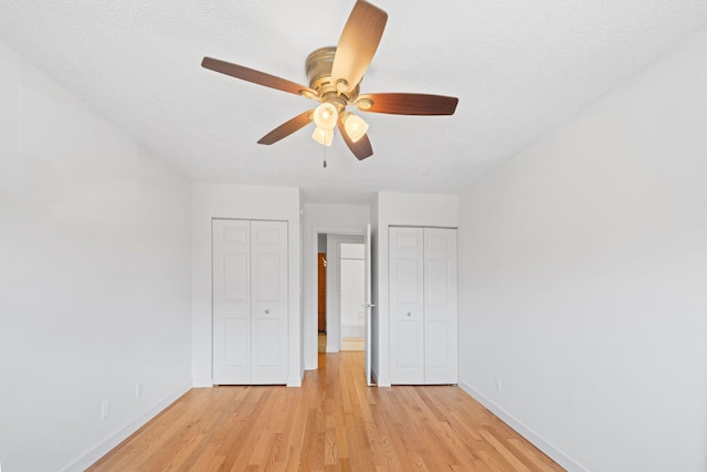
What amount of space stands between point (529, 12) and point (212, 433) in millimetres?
3469

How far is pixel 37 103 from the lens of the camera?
1812 millimetres

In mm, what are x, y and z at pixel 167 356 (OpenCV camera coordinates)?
(-1827, 1182, 3289)

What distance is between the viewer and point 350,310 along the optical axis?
6.74 m

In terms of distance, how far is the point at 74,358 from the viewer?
2.09m

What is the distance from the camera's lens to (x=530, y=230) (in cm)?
276

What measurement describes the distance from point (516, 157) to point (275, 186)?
261 centimetres

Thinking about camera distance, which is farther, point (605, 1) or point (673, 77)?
point (673, 77)

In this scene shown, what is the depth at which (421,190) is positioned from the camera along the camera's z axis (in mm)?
4121

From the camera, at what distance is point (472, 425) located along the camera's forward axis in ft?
9.82

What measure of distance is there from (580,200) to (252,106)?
222 centimetres

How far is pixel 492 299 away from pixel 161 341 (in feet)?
10.6

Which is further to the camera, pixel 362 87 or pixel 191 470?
pixel 191 470

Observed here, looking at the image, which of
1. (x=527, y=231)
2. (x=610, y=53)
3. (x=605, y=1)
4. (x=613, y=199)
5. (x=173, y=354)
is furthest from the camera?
(x=173, y=354)

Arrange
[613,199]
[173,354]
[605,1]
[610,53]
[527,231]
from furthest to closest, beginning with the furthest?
[173,354], [527,231], [613,199], [610,53], [605,1]

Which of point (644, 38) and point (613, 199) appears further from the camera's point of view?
point (613, 199)

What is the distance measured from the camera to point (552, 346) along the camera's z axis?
96.4 inches

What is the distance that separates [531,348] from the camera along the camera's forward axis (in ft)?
8.82

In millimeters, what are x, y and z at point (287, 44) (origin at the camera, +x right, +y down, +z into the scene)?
(-302, -878, 1540)

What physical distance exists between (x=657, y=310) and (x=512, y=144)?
154 centimetres

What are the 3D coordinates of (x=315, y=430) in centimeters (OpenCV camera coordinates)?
(-32, 166, 286)

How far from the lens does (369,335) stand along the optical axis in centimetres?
397

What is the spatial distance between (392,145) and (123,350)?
104 inches
